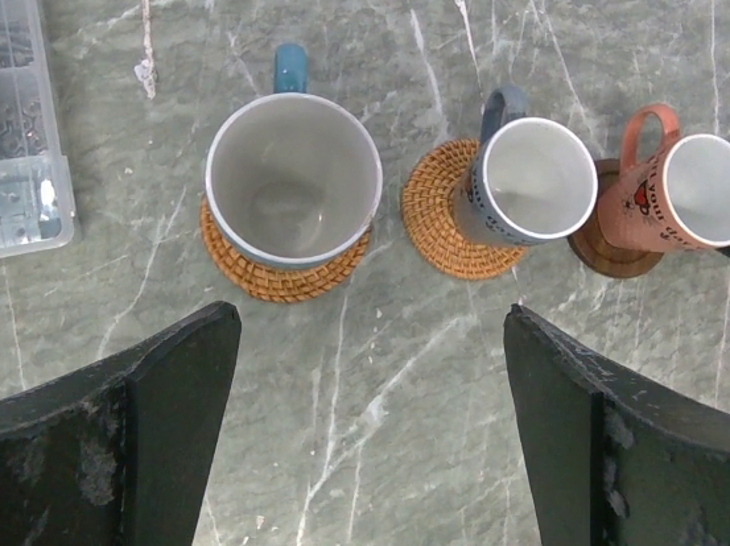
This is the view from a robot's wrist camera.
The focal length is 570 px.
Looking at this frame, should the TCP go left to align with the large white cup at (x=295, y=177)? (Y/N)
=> Y.
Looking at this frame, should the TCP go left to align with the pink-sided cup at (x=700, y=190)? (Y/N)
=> N.
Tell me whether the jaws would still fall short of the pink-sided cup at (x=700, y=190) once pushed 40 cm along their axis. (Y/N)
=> N.
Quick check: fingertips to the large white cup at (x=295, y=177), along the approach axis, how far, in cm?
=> Something like 17.9 cm.
